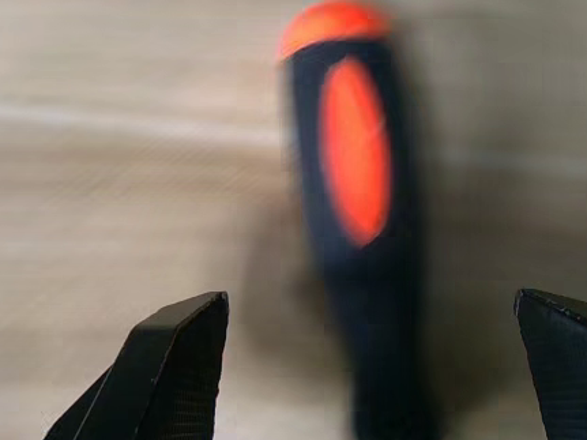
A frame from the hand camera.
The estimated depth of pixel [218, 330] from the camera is 3.7 inches.
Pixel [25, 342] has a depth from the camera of 4.5 inches.
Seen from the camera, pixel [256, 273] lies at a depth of 4.5 inches.
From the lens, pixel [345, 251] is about 3.9 inches away.
